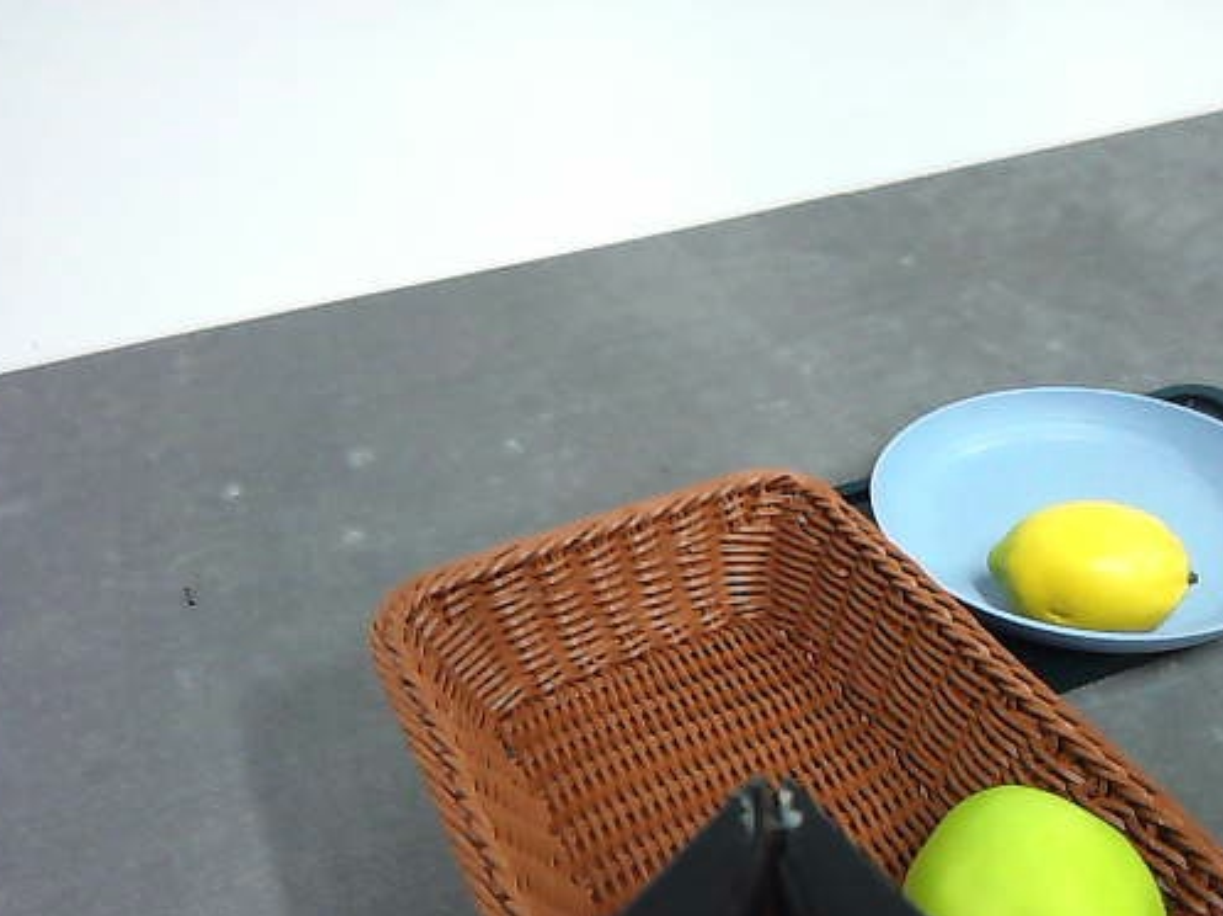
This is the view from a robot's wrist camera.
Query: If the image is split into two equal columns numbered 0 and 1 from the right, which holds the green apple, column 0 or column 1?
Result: column 0
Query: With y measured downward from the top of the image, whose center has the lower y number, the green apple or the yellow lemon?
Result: the yellow lemon
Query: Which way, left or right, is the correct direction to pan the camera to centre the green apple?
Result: right
